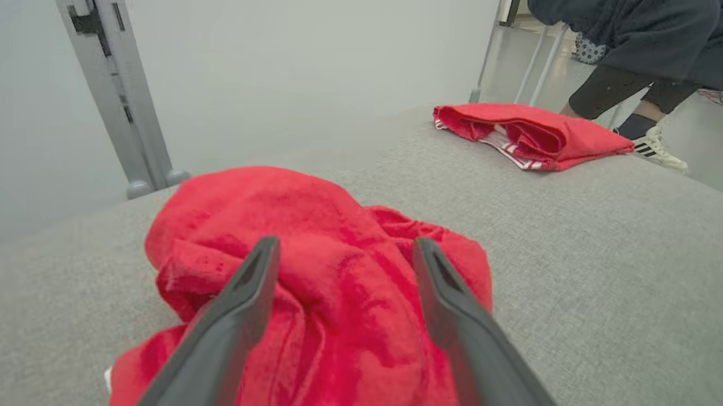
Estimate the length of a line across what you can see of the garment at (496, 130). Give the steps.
Physical size ≈ 21.9 cm
Edges: (433, 115), (603, 156)
Size in the image = √((603 - 433)² + (156 - 115)²) = 175 px
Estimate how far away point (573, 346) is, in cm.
20.0
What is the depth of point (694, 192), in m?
0.368
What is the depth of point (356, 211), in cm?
17.2
